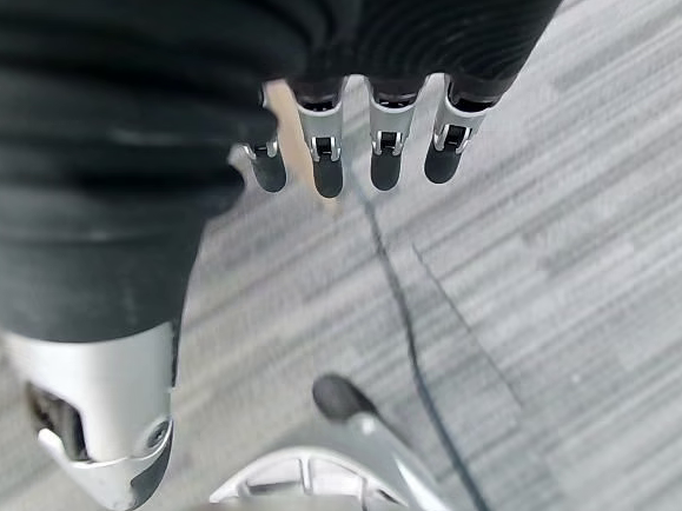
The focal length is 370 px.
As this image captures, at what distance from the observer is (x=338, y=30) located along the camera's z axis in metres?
0.070

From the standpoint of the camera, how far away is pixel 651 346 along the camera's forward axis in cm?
57.9

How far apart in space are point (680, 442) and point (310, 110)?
0.722 m

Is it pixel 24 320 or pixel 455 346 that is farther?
pixel 455 346

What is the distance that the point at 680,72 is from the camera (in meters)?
0.669

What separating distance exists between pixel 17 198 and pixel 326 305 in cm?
57.7

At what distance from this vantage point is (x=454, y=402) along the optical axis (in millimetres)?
576

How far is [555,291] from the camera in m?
0.602

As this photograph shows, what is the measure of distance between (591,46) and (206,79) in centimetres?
84.6

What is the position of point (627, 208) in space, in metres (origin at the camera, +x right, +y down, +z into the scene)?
(0.448, -0.072, 0.623)

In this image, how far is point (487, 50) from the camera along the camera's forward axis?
0.269 feet

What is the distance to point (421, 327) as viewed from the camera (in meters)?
0.599

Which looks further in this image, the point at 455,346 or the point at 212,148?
the point at 455,346

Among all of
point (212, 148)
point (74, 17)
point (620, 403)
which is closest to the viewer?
point (74, 17)

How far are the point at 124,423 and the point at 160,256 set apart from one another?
0.147 ft

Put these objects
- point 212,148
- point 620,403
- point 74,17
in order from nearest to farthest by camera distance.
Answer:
point 74,17, point 212,148, point 620,403

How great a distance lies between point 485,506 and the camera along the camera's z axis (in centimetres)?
54.6

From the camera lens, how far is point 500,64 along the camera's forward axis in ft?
0.298

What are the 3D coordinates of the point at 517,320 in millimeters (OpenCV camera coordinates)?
(272, 102, 596)

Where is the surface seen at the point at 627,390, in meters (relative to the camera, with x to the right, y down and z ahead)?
(0.417, 0.198, 0.569)

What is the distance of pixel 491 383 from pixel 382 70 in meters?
0.588

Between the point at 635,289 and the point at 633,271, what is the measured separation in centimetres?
2.7

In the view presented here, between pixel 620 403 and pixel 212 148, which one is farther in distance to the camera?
pixel 620 403
